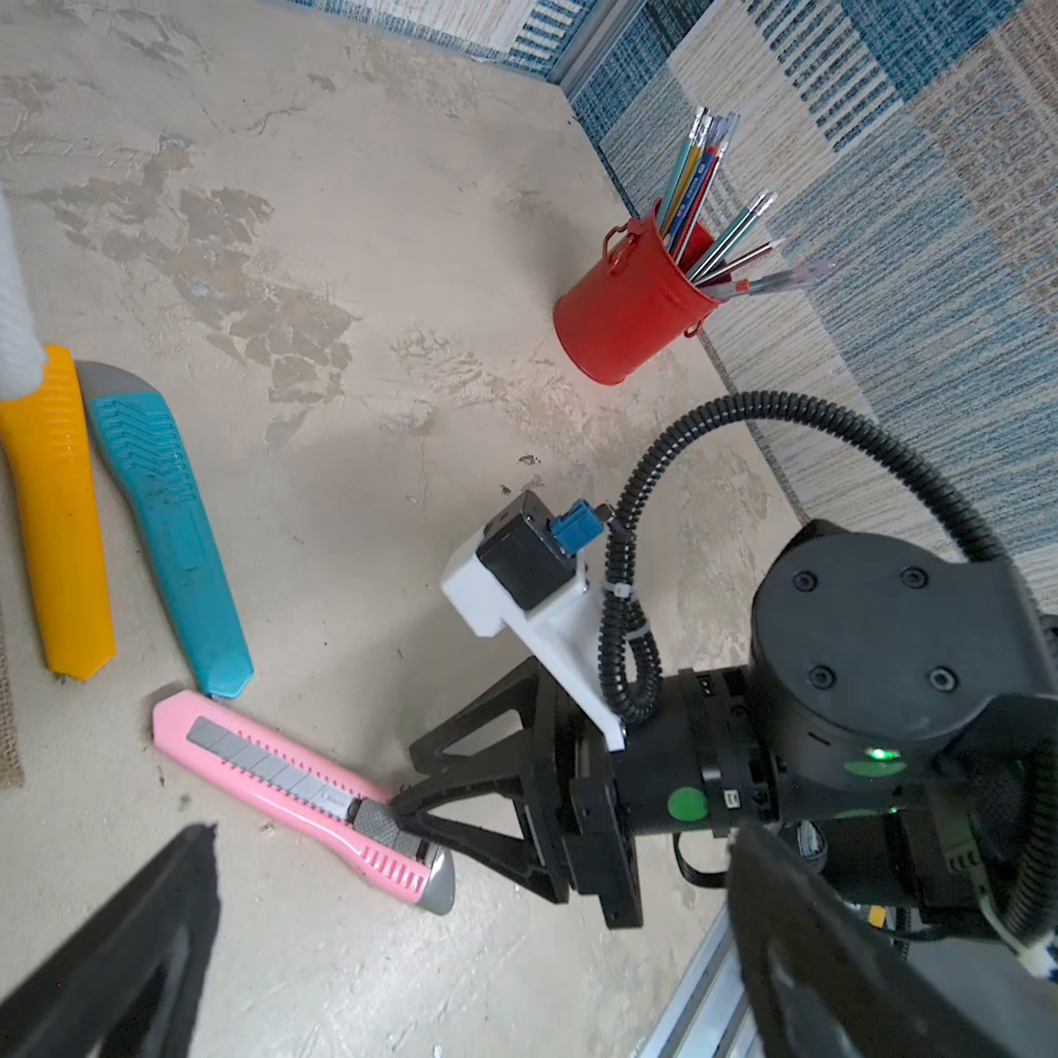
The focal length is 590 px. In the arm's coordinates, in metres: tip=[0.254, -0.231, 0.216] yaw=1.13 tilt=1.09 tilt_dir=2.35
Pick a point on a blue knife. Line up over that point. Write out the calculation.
Blue knife: pixel (131, 420)
Where the gripper would land: (210, 863)
Error right in the image ≈ -0.073 m
Error up in the image ≈ 0.169 m
Image right, in the arm's axes = (cos(yaw), sin(yaw)) = (cos(1.13), sin(1.13)) = (0.427, 0.904)
Image up, in the arm's axes = (-sin(yaw), cos(yaw)) = (-0.904, 0.427)
Move = error right * image right + error up * image up = -0.073 * (0.427, 0.904) + 0.169 * (-0.904, 0.427) = (-0.184, 0.006) m
Goal = tip + move = (0.254, -0.231) + (-0.184, 0.006) = (0.070, -0.225) m
Length of the move = sqrt((-0.184)^2 + 0.006^2) = 0.184 m
Already lined up (within 0.02 m)? 0.184 >= 0.02, so no
